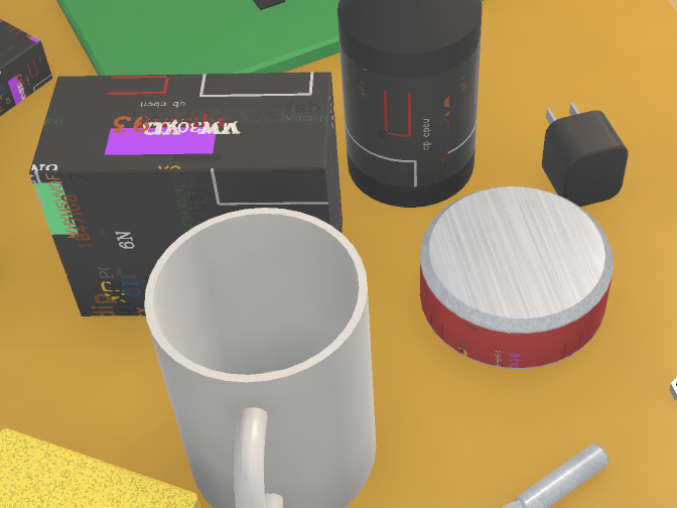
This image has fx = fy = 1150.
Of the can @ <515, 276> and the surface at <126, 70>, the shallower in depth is the can @ <515, 276>.
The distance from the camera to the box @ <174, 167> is 0.46 m.
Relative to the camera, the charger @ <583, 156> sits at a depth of 0.54 m.
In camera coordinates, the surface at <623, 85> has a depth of 0.62 m.
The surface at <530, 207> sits 0.52 m from the camera.
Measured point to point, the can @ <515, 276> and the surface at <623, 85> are 0.18 m apart.
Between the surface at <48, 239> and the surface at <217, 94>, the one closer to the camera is the surface at <217, 94>.
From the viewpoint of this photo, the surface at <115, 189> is 0.47 m away.
